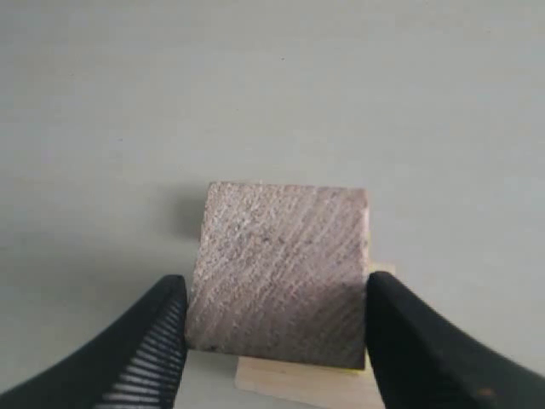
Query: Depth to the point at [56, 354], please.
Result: 35.3 cm
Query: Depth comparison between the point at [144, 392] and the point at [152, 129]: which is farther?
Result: the point at [152, 129]
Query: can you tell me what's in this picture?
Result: a dark two-fingered gripper is around a rough brownish block, with a lighter wood-coloured piece partly visible beneath it on a plain grey surface.
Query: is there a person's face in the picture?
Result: no, there isn't
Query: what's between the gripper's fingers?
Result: a rough, brownish square block
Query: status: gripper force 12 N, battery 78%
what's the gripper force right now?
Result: 12 N
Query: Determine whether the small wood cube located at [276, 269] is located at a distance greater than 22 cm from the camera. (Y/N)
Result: N
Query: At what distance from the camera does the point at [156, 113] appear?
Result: 44.2 cm
